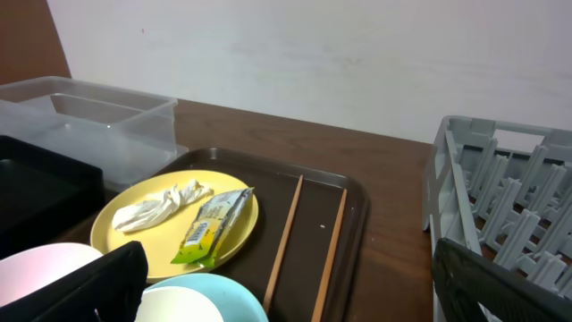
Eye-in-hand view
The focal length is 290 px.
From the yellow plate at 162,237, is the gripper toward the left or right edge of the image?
right
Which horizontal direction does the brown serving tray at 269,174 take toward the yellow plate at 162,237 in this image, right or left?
left
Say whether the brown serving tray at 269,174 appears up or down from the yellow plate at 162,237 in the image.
up
